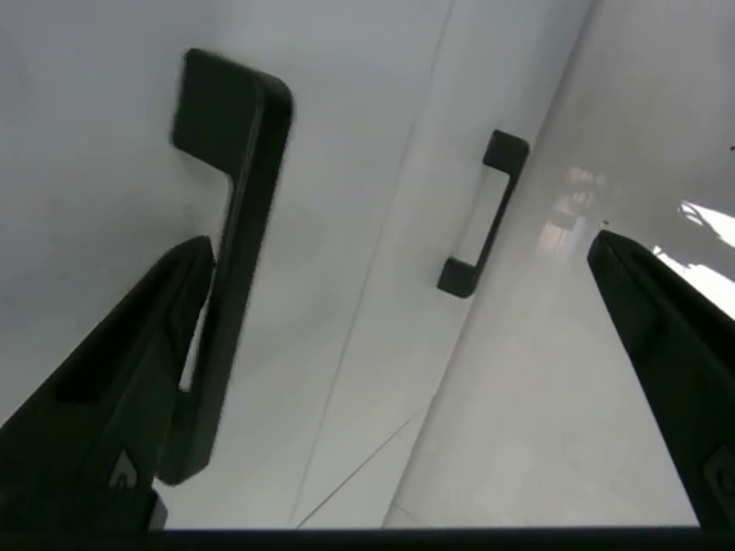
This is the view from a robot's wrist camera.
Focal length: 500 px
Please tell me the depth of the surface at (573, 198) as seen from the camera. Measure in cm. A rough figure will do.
The depth is 43 centimetres.
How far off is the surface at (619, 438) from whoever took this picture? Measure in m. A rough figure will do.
The camera is 0.43 metres from the surface at (619, 438).
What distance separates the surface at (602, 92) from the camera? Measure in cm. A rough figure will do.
41 centimetres from the camera.
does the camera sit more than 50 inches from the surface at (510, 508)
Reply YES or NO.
NO
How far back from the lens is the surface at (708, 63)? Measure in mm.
Around 375 millimetres.
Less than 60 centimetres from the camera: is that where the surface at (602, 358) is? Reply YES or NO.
YES
